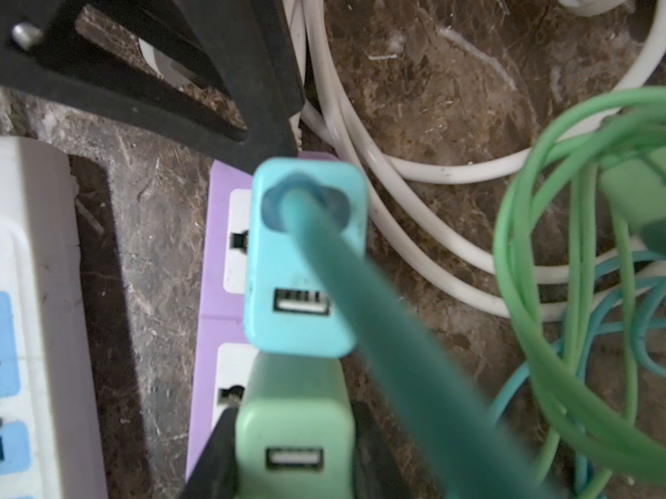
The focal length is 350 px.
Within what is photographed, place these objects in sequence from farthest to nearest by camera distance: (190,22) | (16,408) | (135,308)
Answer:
(135,308)
(16,408)
(190,22)

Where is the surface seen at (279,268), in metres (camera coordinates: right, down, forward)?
(-0.012, 0.004, 0.075)

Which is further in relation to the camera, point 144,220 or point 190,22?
point 144,220

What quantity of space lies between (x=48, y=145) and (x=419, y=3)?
165 millimetres

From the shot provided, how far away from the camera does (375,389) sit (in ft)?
0.511

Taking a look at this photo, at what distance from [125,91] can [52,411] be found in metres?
0.107

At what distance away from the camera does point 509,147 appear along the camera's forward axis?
0.523 ft

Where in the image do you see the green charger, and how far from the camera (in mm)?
(295,434), 76 mm

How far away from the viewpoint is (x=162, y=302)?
14.5cm

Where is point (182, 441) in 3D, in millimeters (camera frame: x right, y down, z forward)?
(-64, 75, 147)

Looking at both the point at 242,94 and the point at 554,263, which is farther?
the point at 554,263

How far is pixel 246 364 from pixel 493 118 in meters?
0.139

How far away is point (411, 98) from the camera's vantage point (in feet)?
0.505

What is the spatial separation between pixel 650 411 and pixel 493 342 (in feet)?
0.239

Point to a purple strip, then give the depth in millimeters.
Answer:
(222,216), 116 millimeters

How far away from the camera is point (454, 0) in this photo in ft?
0.508

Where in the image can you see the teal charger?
(298, 264)

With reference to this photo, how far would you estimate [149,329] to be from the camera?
144mm

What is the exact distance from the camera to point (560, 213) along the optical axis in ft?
0.535

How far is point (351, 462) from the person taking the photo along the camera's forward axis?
0.078m
